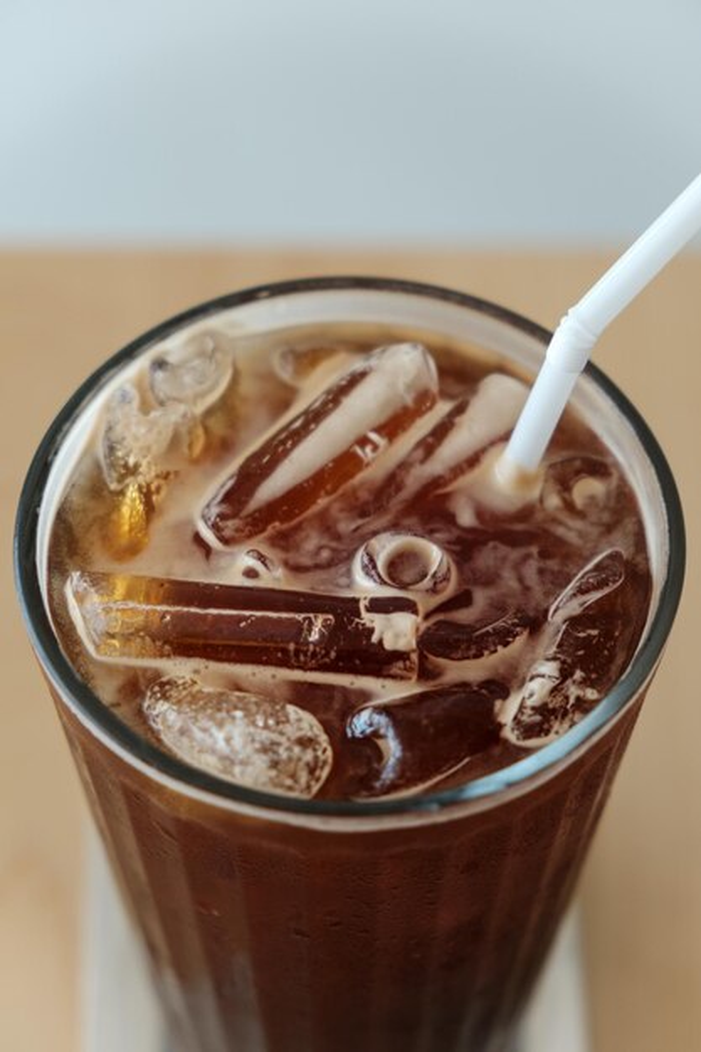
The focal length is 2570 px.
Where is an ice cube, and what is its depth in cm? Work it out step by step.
Pixel: (244, 625)
Opposite edges: (69, 609), (412, 639)
Span in pixels = √((412 - 69)² + (639 - 609)²) = 344 px
True span ≈ 4.7 cm
Depth = focal length · true span / span in pixels = 2570 · 4.7 / 344 = 35.1 cm
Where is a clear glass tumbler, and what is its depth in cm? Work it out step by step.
Pixel: (347, 869)
Opposite edges: (320, 1051), (407, 284)
Span in pixels = √((407 - 320)² + (1051 - 284)²) = 772 px
True span ≈ 10.8 cm
Depth = focal length · true span / span in pixels = 2570 · 10.8 / 772 = 36.0 cm
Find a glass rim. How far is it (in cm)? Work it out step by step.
Pixel: (311, 805)
Opposite edges: (14, 553), (674, 614)
Span in pixels = √((674 - 14)² + (614 - 553)²) = 663 px
True span ≈ 8.7 cm
Depth = focal length · true span / span in pixels = 2570 · 8.7 / 663 = 33.7 cm
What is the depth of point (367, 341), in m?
0.40
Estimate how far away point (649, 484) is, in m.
0.37
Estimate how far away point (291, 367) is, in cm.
39.3
